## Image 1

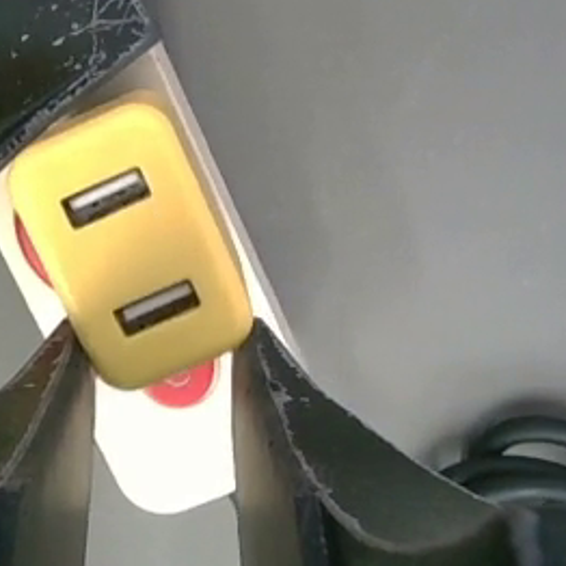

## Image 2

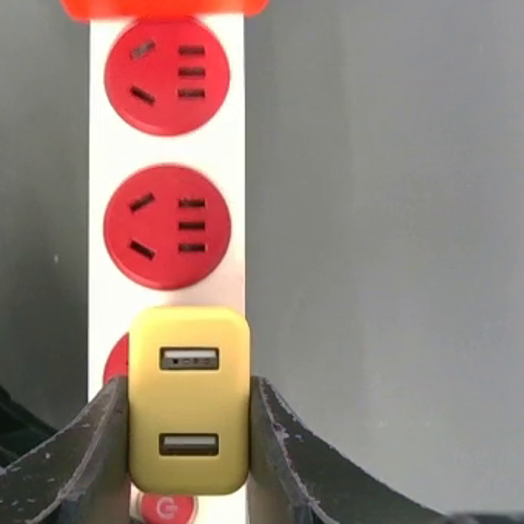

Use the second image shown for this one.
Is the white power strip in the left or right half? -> left
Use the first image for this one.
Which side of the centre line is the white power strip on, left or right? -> left
